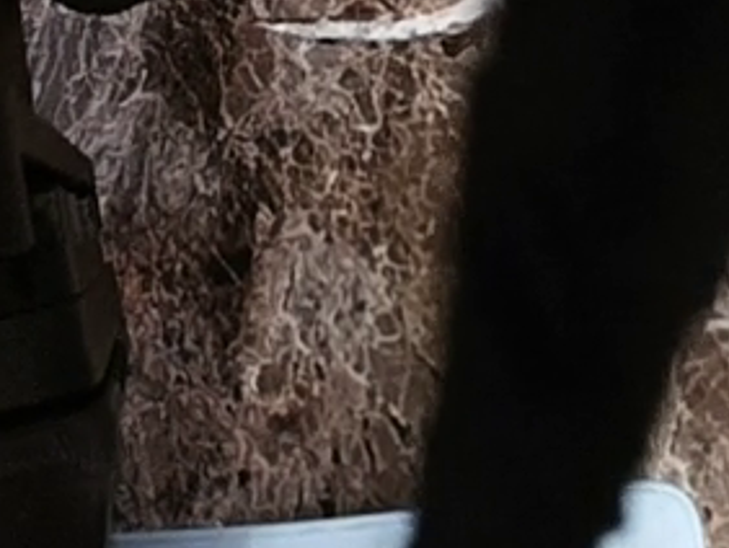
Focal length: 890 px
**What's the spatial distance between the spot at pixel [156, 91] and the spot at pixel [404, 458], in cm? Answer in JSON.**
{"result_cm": 8.8}

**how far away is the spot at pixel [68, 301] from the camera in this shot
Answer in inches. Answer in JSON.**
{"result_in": 3.2}

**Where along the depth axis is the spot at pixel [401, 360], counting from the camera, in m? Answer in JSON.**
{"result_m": 0.160}

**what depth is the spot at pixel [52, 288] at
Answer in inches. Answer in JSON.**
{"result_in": 3.2}

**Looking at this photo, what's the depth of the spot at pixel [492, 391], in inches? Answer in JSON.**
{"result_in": 6.1}

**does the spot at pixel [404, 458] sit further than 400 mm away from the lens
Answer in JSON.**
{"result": false}

